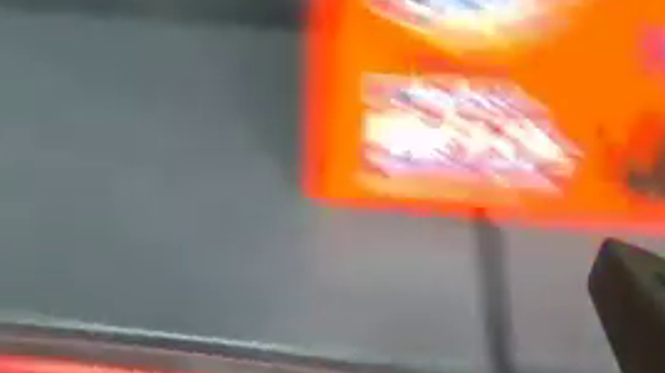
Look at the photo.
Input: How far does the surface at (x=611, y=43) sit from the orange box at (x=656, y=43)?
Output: That's roughly 0.010 m.
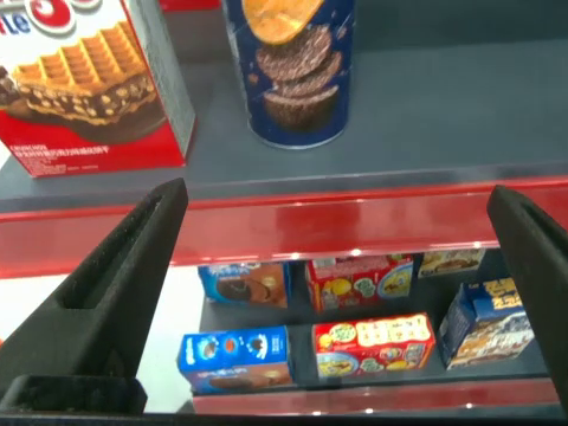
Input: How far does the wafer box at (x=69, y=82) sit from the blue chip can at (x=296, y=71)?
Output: That's roughly 0.114 m.
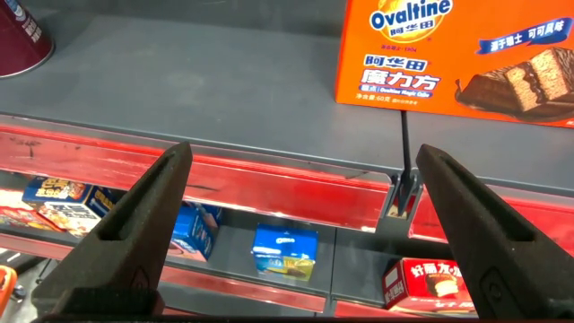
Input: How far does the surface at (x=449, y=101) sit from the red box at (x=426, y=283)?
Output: That's roughly 0.344 m.
